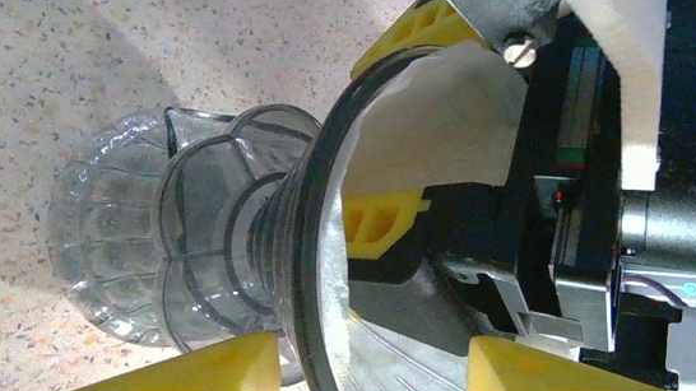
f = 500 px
[request] What's the left-right separation from the fingertips to the white coffee filter seen at (455, 122)?
[reply] From here, 0.020 metres right.
[request] What's the range from the camera to the white coffee filter seen at (455, 122)?
[reply] It's about 0.121 metres away.
